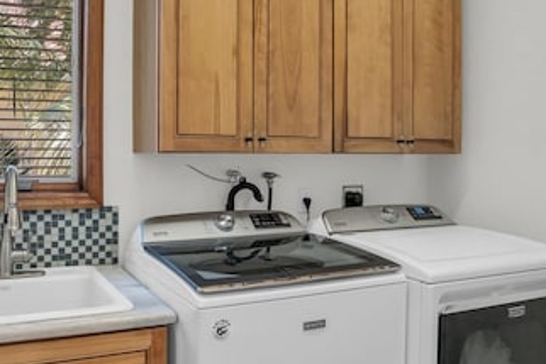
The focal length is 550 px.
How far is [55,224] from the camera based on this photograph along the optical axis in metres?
2.04

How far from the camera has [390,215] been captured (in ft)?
8.39

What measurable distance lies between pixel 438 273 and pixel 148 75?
1.20 metres

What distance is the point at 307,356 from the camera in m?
1.72

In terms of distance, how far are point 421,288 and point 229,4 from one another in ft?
3.89

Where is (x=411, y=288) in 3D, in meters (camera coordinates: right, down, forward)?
(0.45, 0.35, 1.93)

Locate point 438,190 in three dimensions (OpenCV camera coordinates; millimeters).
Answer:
(828, 38, 2969)

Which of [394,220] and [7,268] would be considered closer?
[7,268]

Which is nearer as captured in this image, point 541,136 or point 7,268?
point 7,268

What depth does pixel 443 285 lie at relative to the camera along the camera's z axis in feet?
6.21

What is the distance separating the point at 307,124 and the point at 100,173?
84cm

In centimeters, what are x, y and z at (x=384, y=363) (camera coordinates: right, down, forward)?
(35, 58, 187)

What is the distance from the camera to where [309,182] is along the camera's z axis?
103 inches

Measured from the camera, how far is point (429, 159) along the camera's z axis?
3009mm

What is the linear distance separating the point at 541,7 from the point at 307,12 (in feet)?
3.32

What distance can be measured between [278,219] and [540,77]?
1.24m

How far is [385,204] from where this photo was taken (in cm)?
286

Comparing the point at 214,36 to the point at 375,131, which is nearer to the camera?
the point at 214,36

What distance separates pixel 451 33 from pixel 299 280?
1.51 m

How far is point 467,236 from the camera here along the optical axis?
242cm

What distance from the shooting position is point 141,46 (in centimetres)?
209
